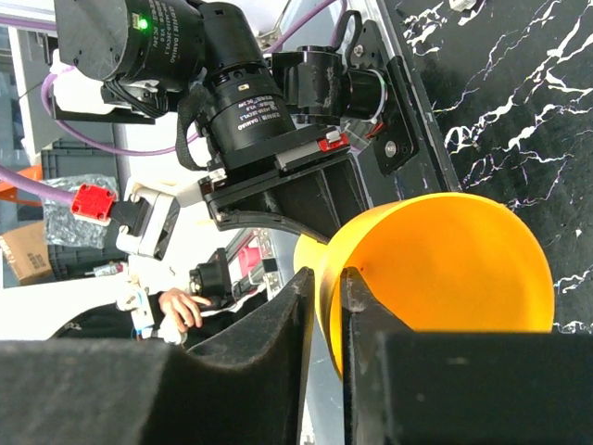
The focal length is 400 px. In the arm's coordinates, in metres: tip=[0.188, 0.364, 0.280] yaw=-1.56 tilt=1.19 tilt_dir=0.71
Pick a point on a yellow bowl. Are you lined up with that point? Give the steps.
Yellow bowl: pixel (445, 254)
Spot straight below the gripper: (437, 259)
Gap right in the picture ~ 0.003 m
Gap up in the picture ~ 0.003 m
Picture right, in the arm's axes = (cos(yaw), sin(yaw)) = (cos(-1.56), sin(-1.56)) = (0.011, -1.000)
Picture up, in the arm's axes = (-sin(yaw), cos(yaw)) = (1.000, 0.011)
Move = gap right * picture right + gap up * picture up = 0.003 * (0.011, -1.000) + 0.003 * (1.000, 0.011) = (0.003, -0.003) m
Goal = tip + move = (0.188, 0.364) + (0.003, -0.003) = (0.191, 0.361) m
Length of the move = sqrt(0.003**2 + (-0.003)**2) = 0.004 m
Lined up (within 0.02 m)? 0.004 < 0.02, so yes
